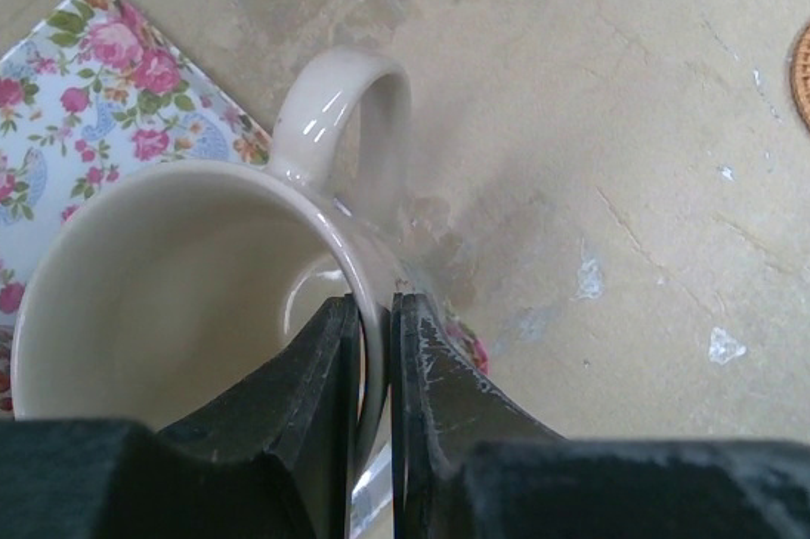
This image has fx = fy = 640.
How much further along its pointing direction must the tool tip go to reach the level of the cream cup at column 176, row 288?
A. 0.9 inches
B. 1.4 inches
A

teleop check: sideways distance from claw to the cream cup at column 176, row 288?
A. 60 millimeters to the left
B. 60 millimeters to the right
A

